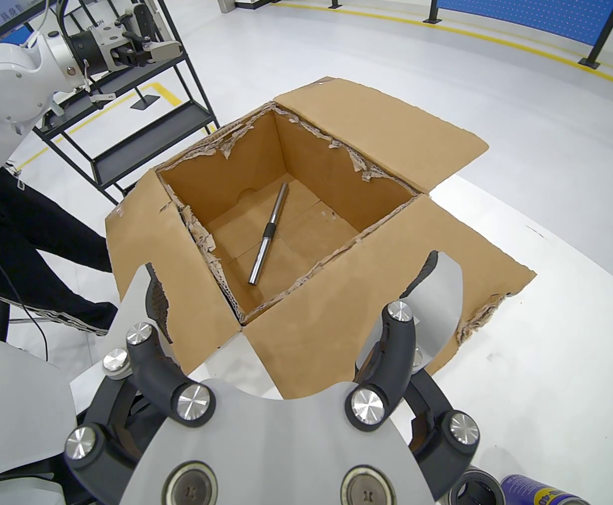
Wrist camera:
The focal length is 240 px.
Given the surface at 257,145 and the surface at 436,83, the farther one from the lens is the surface at 436,83.
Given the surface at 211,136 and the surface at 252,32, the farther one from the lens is the surface at 252,32.
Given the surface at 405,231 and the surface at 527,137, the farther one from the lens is the surface at 527,137.
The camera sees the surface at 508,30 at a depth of 1.91 m.
